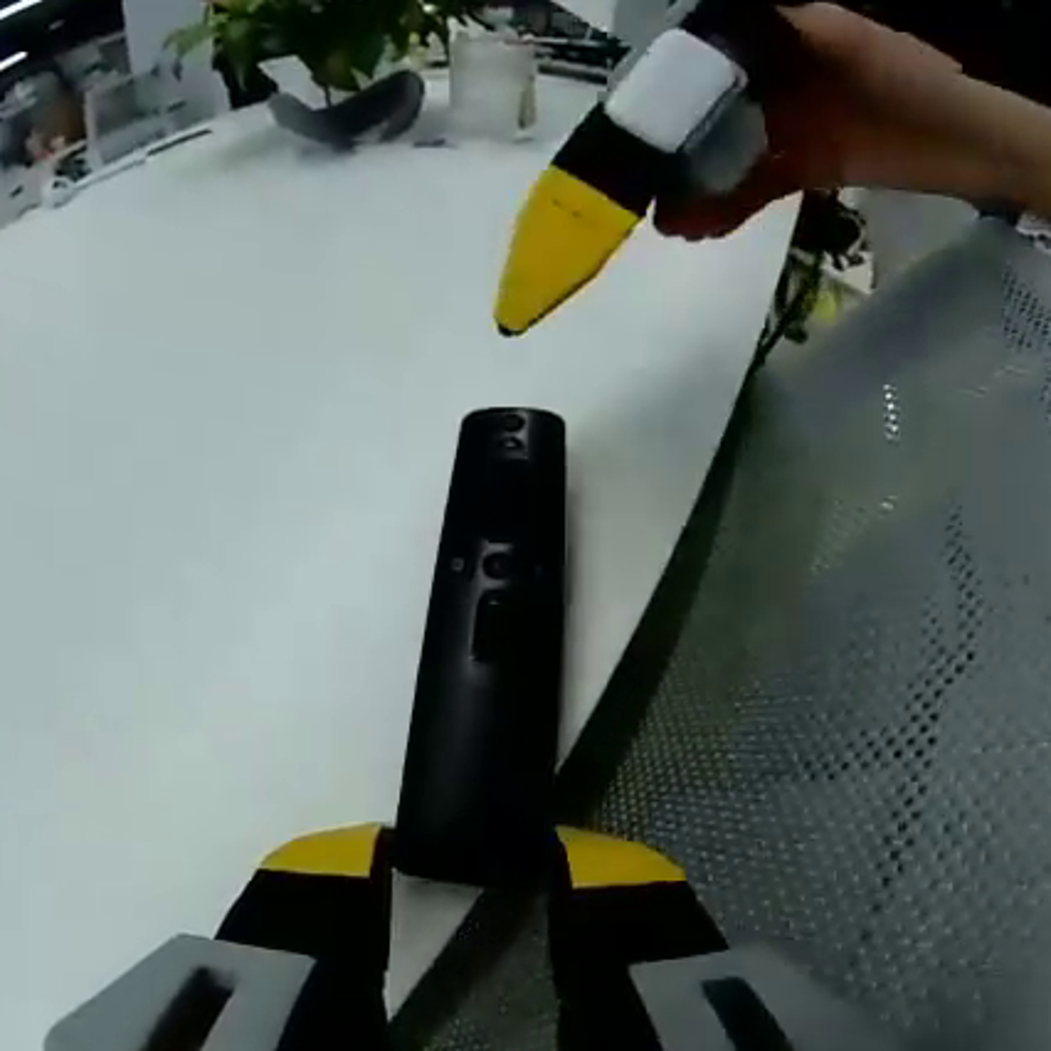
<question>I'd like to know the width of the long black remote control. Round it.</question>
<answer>0.03 m</answer>
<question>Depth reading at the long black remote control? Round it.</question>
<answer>0.11 m</answer>
